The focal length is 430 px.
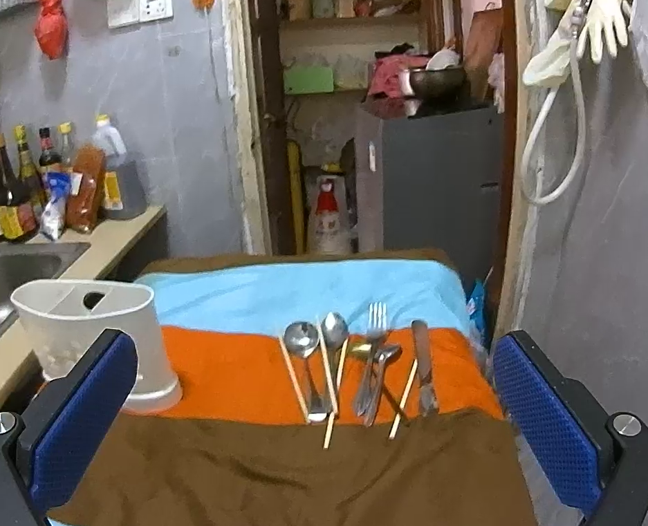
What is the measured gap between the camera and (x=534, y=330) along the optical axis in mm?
1206

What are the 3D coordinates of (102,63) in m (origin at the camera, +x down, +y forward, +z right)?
(-0.474, 0.856, -0.545)

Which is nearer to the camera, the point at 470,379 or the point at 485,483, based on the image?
the point at 485,483

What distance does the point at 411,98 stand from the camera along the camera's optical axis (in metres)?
1.580

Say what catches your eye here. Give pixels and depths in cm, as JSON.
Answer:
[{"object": "utensils", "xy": [365, 393], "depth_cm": 44.3}, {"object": "striped cloth", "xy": [281, 494], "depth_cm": 32.6}]

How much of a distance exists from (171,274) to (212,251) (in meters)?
0.428

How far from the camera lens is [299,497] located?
0.323 m

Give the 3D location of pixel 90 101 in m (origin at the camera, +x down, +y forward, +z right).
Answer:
(-0.392, 0.897, -0.591)

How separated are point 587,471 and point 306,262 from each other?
0.610 metres

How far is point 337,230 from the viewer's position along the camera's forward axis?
6.670ft

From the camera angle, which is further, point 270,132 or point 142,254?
point 270,132

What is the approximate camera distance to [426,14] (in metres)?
1.888

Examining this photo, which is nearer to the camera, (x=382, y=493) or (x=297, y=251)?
(x=382, y=493)

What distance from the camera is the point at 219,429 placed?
39.7cm

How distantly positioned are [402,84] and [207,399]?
5.019 ft

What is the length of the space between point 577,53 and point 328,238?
4.969 feet

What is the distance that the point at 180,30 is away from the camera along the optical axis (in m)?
0.832

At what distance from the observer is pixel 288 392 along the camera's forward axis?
0.451 m
